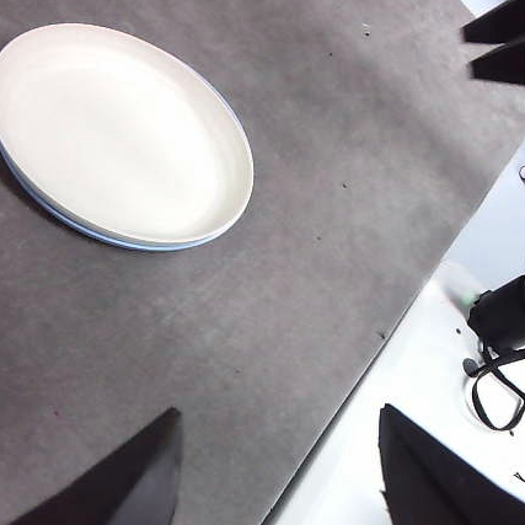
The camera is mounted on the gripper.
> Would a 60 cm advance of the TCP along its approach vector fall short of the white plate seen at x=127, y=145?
No.
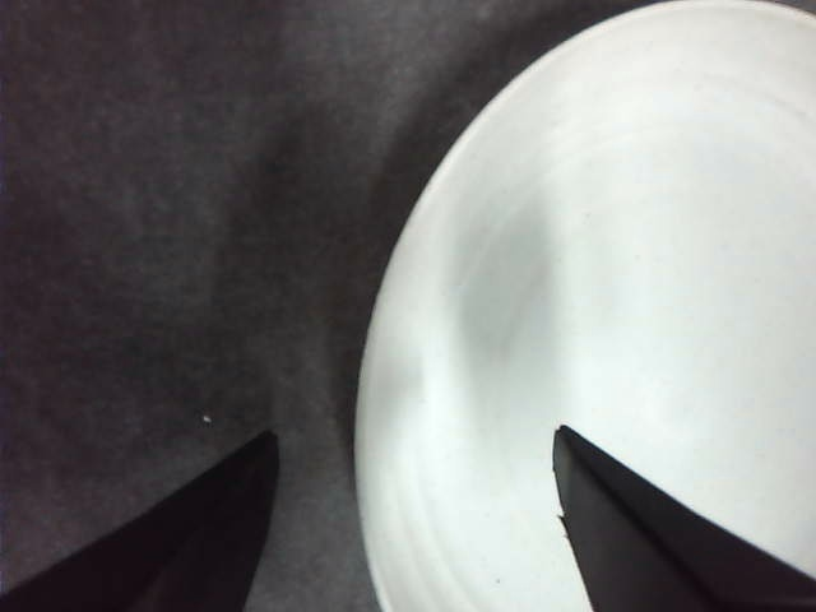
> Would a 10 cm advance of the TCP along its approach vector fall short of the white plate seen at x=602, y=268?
No.
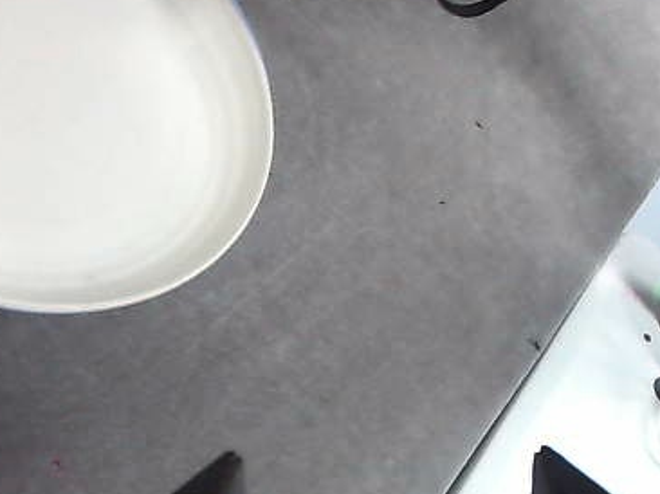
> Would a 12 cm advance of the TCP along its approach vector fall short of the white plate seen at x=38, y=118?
Yes.
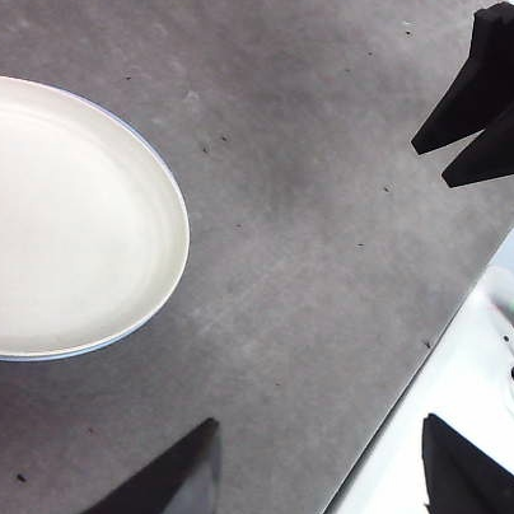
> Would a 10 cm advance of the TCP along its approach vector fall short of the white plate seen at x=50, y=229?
Yes.
